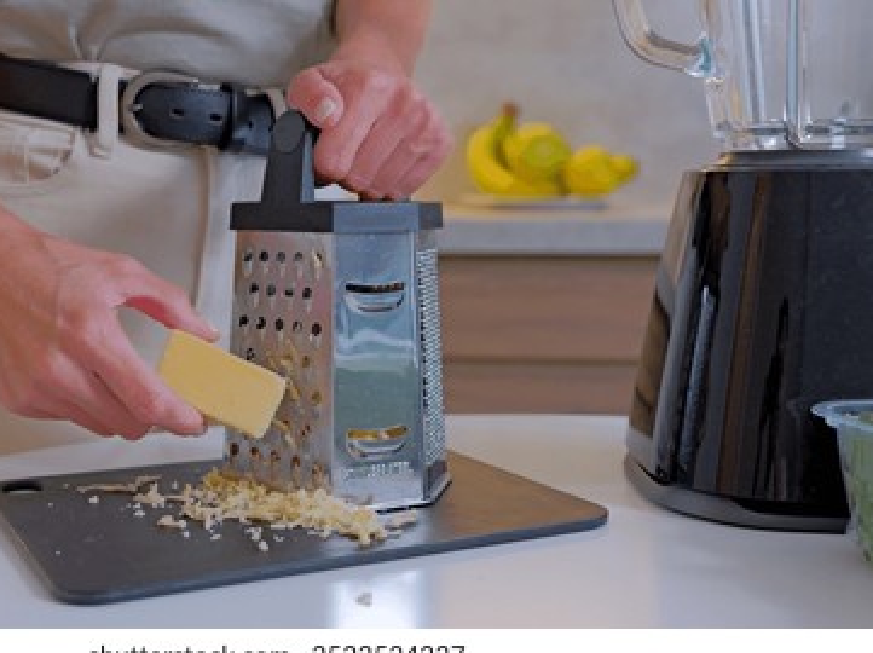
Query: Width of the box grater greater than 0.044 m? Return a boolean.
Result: True
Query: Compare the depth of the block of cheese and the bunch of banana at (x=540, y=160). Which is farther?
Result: The bunch of banana.
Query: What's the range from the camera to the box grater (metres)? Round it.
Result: 1.1 m.
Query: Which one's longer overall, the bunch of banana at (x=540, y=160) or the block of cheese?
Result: The bunch of banana.
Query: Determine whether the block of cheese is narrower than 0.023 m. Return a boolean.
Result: False
